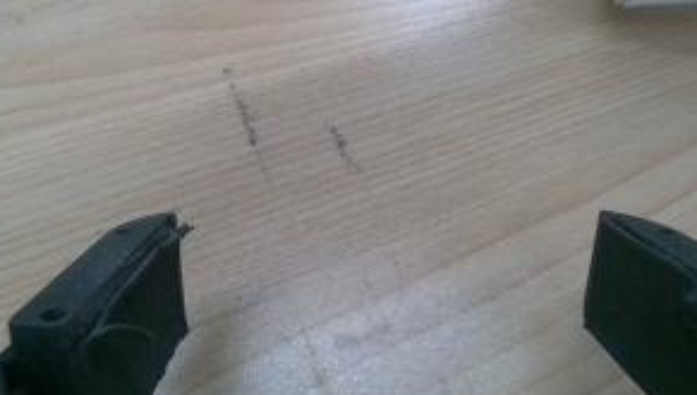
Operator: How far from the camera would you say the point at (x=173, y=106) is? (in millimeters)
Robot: 144
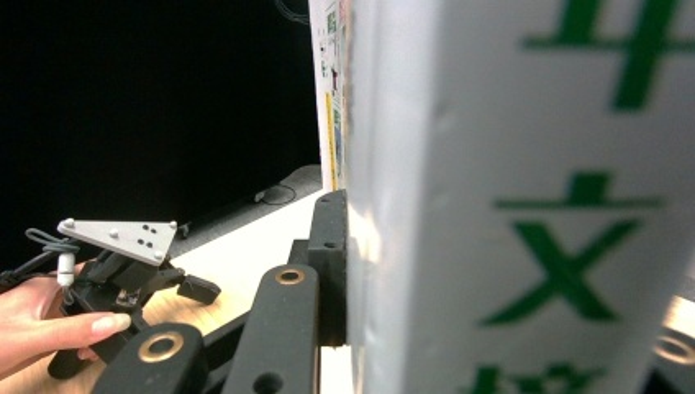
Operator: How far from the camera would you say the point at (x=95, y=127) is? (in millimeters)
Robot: 1108
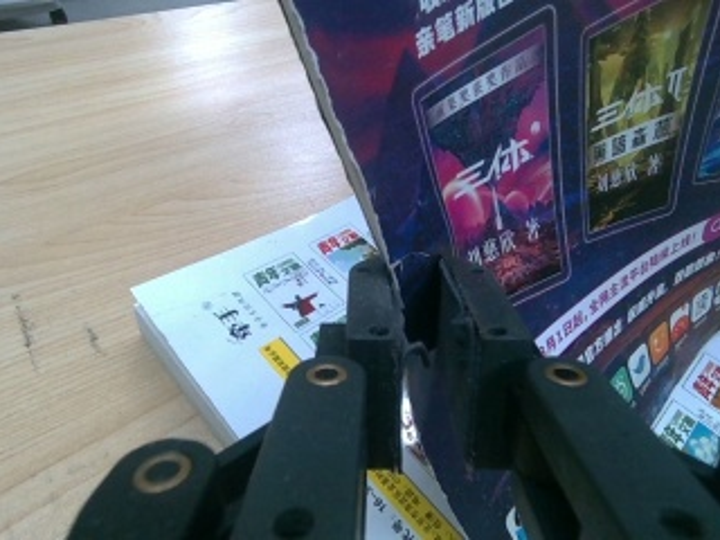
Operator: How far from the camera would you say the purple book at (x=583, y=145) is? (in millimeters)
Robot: 121
